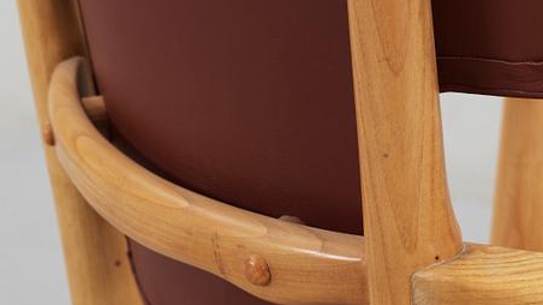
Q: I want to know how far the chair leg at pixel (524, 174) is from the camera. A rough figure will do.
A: 2.69 metres
